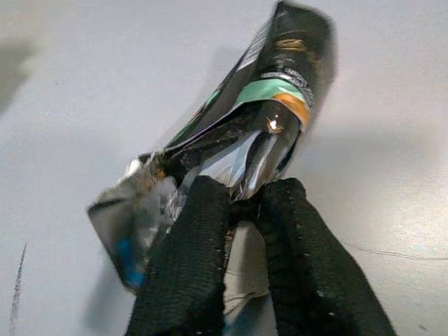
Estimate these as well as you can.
**Guess how far the crumpled dark wrapper seen at (246, 131) is from the lens.**
10.5 cm

**So how far away from us is the point at (280, 308) in this picture?**
7.2 cm

**depth check: the point at (399, 122) vs the point at (427, 244), which is farther**
the point at (399, 122)

**Measure how far the crumpled dark wrapper seen at (246, 131) and the point at (399, 122) are from each other.**
6.3 cm

**I need to know: is the point at (423, 159) nearer the camera than the point at (72, 85) is?**
yes

**is the camera less than 6 cm away from the point at (237, 122)**
no

**depth from camera for the point at (23, 291)**
11.5 cm

